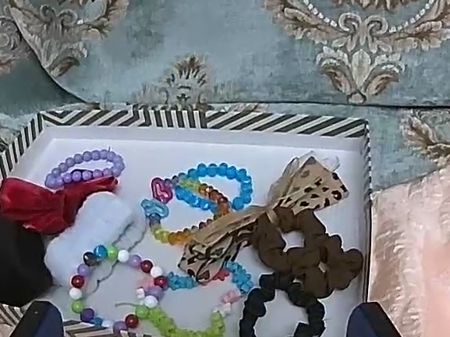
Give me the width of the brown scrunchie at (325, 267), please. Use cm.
4.3
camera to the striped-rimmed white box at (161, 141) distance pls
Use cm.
46.5
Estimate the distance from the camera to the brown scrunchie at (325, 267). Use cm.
32.0
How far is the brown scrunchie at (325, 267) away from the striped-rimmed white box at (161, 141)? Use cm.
21.5
